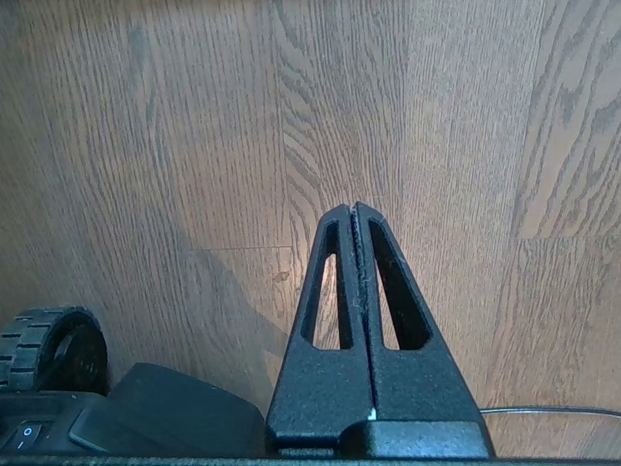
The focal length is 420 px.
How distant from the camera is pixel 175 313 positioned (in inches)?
20.82

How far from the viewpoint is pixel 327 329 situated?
528mm

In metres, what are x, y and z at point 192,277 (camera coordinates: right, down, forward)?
(-0.144, 0.055, 0.507)

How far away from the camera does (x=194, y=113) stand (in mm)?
428

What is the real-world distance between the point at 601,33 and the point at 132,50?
1.461 feet

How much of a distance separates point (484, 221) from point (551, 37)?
0.617 ft

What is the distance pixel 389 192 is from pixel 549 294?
0.236 meters

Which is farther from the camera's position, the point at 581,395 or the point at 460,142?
the point at 581,395

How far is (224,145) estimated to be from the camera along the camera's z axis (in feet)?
1.441

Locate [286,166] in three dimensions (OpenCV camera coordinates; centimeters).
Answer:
(-2.5, -7.1, 44.5)

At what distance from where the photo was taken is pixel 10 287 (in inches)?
20.63

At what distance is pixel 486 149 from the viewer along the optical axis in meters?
0.426

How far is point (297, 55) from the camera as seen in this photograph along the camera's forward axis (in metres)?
0.400

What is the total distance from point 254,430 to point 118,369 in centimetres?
20.8

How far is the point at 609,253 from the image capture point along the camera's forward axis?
1.538 ft

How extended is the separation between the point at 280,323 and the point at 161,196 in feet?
0.691

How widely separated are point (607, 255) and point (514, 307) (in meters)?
0.118

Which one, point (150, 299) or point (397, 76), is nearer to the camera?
point (397, 76)

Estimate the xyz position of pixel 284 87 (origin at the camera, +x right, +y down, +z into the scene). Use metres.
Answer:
(-0.026, -0.145, 0.413)

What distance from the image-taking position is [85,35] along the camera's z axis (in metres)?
0.402
